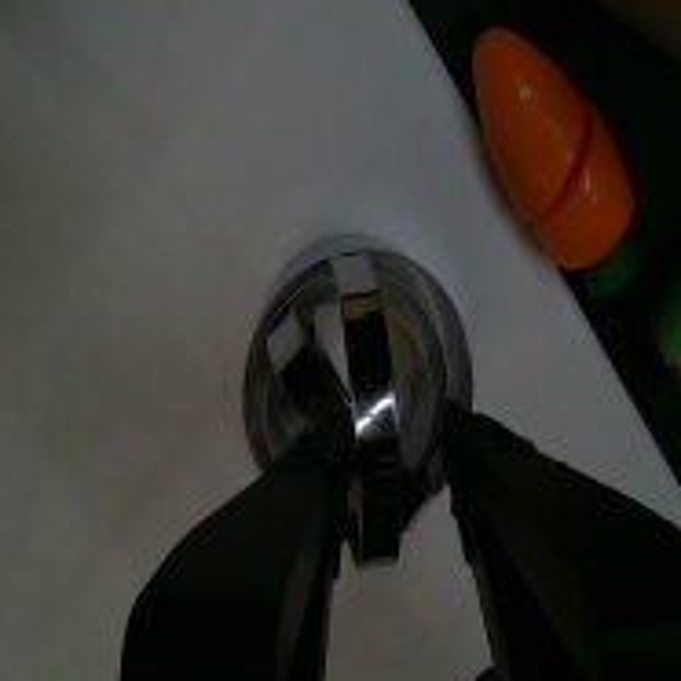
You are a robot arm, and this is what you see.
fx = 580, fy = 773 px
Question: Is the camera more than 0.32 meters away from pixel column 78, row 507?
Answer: No

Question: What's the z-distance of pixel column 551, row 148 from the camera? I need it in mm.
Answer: Approximately 196 millimeters

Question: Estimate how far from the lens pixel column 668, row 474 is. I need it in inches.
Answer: Approximately 9.6 inches

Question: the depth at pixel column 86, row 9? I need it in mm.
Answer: Approximately 206 millimeters

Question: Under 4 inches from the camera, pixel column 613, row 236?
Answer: No

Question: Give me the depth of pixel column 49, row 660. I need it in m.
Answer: Approximately 0.234 meters

